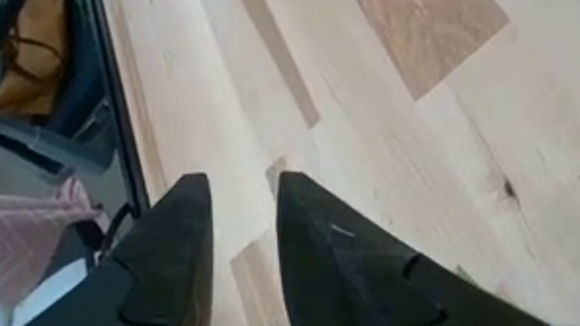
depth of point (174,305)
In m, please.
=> about 0.063 m
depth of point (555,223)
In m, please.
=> about 0.216 m
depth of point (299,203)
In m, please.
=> about 0.092 m
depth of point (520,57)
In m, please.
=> about 0.230 m
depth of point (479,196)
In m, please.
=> about 0.236 m
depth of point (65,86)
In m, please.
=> about 1.158 m
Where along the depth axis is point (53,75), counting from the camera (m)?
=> about 1.125 m
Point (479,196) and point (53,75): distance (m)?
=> about 1.039 m
